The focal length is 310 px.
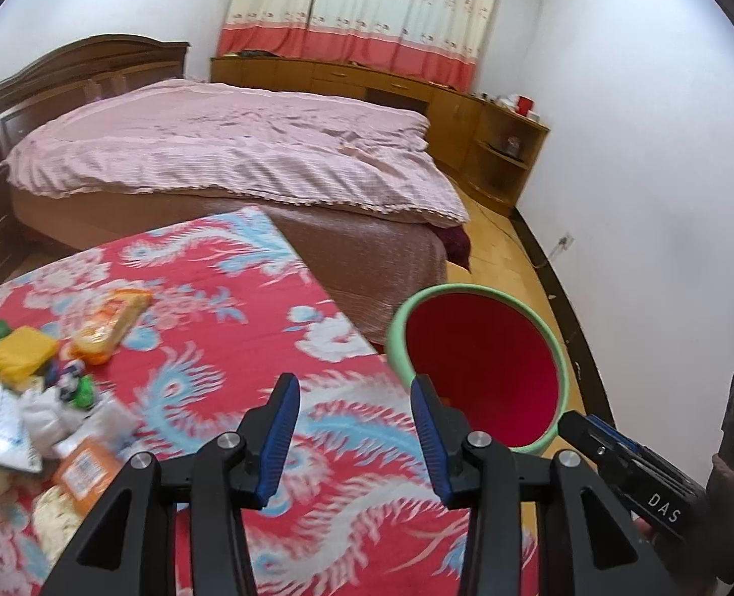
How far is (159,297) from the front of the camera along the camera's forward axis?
26.5 cm

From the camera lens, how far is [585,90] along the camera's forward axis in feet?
3.996

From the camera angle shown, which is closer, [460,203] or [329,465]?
[329,465]

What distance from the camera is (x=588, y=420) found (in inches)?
5.42

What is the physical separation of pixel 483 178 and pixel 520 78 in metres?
1.287

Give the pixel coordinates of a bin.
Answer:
(485,366)

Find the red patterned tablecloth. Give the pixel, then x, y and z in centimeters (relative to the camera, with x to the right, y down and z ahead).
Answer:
(242, 320), at (-11.5, 2.1, 27.0)

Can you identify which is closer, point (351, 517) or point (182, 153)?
point (351, 517)

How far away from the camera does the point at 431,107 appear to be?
7.802ft

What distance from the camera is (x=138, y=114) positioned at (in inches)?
41.28

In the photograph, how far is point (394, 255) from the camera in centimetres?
68.9

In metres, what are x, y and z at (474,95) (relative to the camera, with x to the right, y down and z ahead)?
(1.092, -2.041, 2.501)

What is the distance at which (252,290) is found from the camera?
30.3 centimetres

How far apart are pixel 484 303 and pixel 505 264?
4.554ft

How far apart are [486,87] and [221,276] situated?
10.644ft

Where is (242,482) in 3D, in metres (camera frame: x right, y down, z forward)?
(-0.031, 0.047, 0.064)

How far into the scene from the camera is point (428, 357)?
0.467 metres

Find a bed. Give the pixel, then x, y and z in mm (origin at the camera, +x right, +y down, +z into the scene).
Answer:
(242, 150), at (-323, -388, 701)

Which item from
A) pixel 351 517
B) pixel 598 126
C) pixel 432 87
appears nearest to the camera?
pixel 351 517

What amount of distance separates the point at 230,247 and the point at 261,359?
170mm
